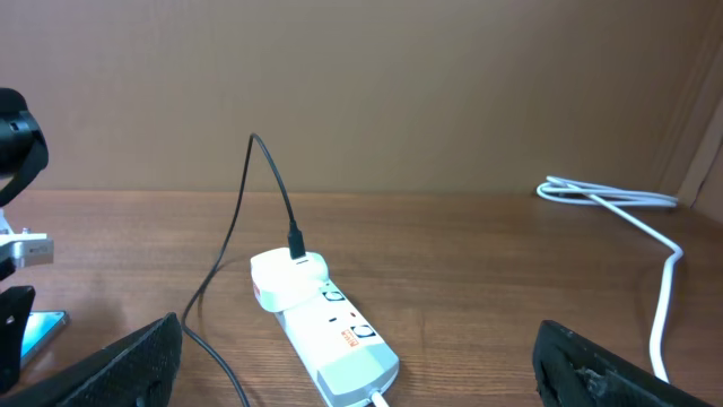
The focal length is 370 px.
Looking down the gripper's axis, the fingertips are behind the phone by 19.3 cm.
Straight-line range from the fingertips to the white adapter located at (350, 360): 21.3 cm.
Lining my fingers up with the phone takes a sideways move of 29.7 cm left.
